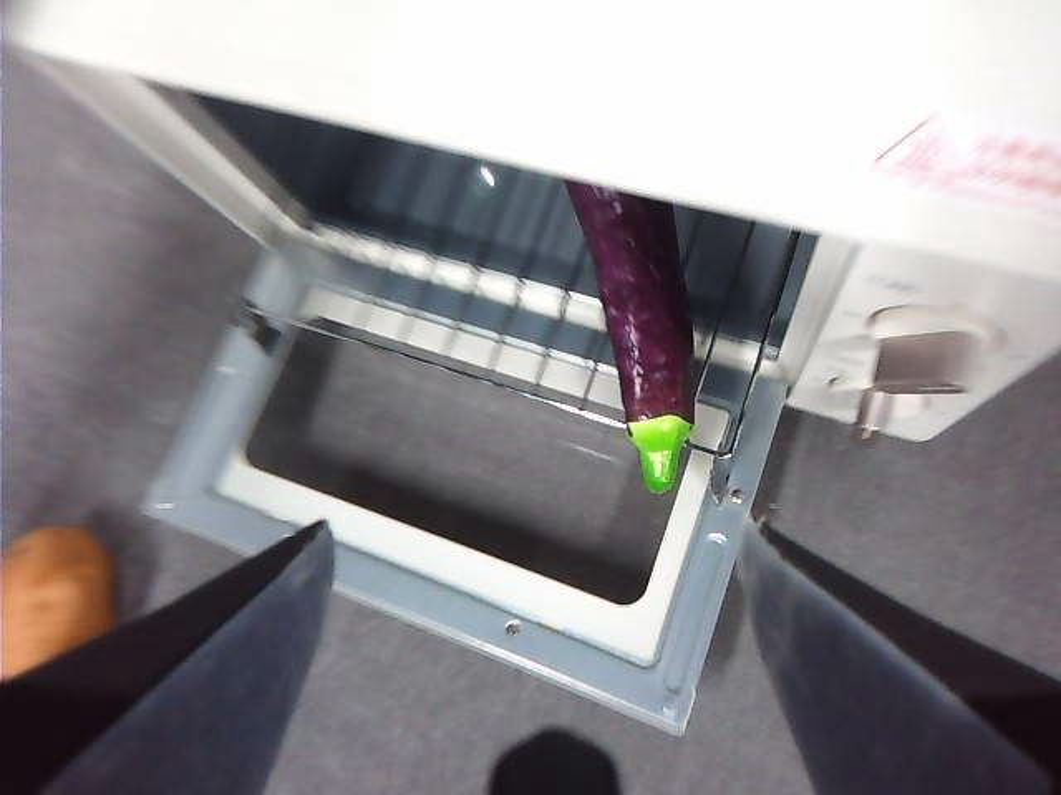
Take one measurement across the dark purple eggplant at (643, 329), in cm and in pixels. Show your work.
True size ≈ 3.2 cm
Edge pixels: (611, 337), (690, 318)
Size in the image = √((690 − 611)² + (337 − 318)²) = 81 px
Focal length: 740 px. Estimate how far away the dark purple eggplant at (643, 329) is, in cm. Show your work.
Distance from the camera = focal length × true size ÷ size in the image = 740 × 3.2 ÷ 81 = 29.2 cm
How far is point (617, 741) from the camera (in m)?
0.369
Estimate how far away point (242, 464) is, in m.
0.394
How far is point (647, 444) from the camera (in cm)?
30.0
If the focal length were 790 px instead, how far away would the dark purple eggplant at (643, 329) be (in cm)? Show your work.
Distance from the camera = focal length × true size ÷ size in the image = 790 × 3.2 ÷ 81 = 31.2 cm
